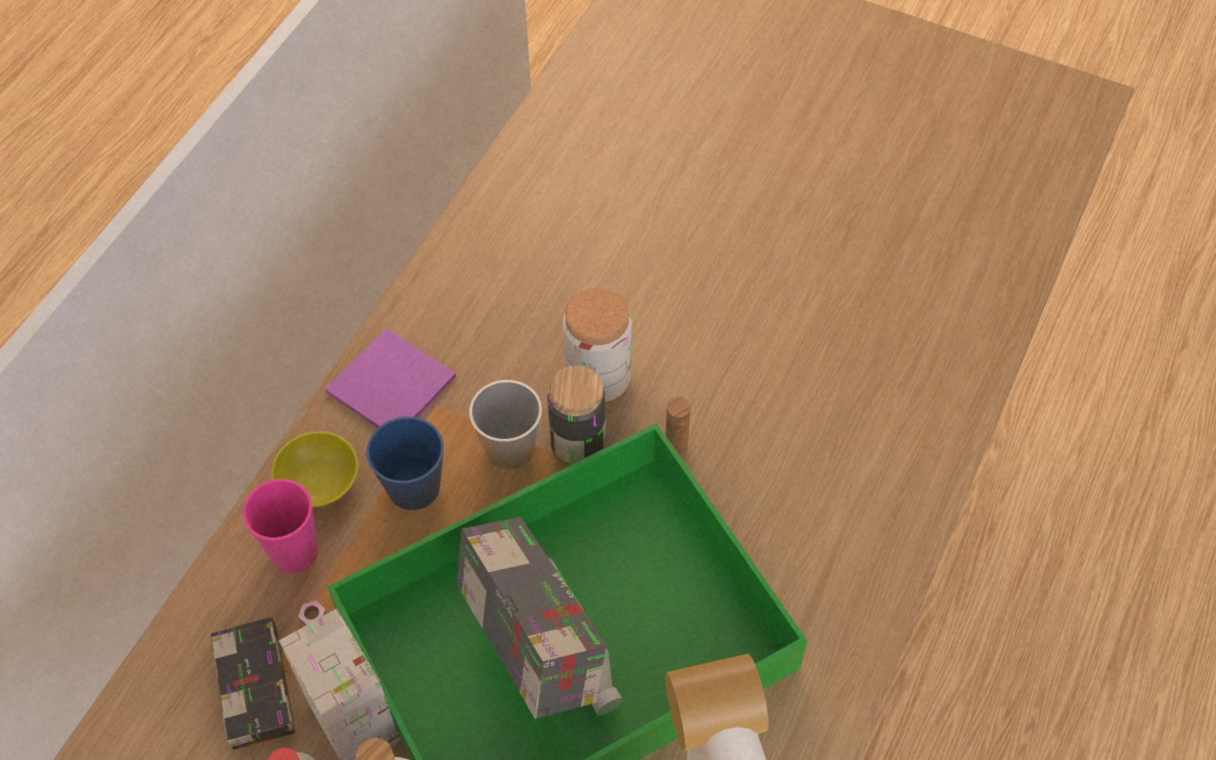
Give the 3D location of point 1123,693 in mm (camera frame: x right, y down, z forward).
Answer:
(795, 485, 2309)

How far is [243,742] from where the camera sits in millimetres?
1531

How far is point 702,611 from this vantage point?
5.310 feet

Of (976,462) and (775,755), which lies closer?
(775,755)

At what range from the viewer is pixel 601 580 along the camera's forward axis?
163.9 centimetres

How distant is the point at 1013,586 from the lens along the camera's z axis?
2409 mm

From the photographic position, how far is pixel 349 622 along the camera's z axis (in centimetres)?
153.6

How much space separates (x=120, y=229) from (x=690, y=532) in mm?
726

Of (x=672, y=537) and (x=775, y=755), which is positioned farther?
(x=672, y=537)

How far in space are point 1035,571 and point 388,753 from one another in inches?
58.23

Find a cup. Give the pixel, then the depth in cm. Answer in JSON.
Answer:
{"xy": [407, 461], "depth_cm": 171.1}

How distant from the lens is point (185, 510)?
6.787 ft

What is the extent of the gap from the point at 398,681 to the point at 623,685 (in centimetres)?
23.7

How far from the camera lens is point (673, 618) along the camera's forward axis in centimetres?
161.4

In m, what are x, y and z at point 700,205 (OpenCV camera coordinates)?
(0.120, -0.225, 1.933)

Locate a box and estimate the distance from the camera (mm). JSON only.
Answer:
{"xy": [339, 685], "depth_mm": 1404}

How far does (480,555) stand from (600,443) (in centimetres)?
25.6

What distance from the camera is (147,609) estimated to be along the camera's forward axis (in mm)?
2075

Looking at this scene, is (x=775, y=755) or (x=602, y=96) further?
(x=602, y=96)
